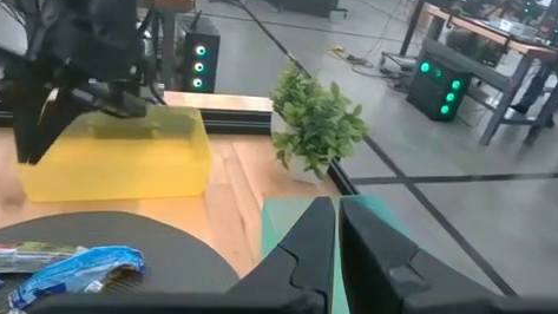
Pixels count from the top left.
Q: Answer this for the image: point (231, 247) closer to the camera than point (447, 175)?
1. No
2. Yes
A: 2
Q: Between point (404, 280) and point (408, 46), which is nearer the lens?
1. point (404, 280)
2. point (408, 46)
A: 1
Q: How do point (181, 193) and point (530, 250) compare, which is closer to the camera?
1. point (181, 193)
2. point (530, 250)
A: 1
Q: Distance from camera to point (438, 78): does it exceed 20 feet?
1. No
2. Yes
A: 1
